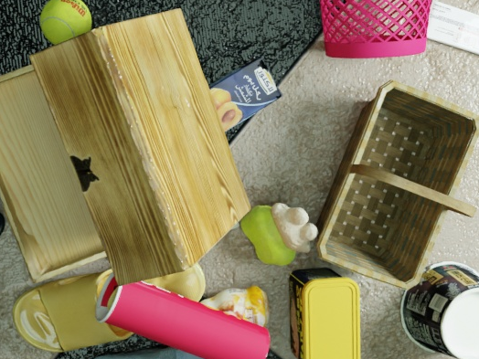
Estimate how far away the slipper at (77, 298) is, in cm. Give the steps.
Opposite edges: (14, 324), (205, 286)
Real span across the view: about 25.9 cm
Span in the image = sqrt((205 - 14)^2 + (324 - 286)^2) = 195 px
Focal length: about 840 px
Distance from the camera = focal length * real span / span in the image = 840 * 25.9 / 195 = 111.6 cm
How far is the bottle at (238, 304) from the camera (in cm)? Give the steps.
Opposite edges: (200, 301), (266, 323)
Real span across the view: about 9.7 cm
Span in the image = sqrt((266 - 200)^2 + (323 - 301)^2) = 70 px
Distance from the camera = focal length * real span / span in the image = 840 * 9.7 / 70 = 116.4 cm
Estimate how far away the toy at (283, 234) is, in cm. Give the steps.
Opposite edges: (241, 230), (318, 230)
Real span across the view: about 10.3 cm
Span in the image = 318 - 241 = 77 px
Distance from the camera = focal length * real span / span in the image = 840 * 10.3 / 77 = 112.4 cm
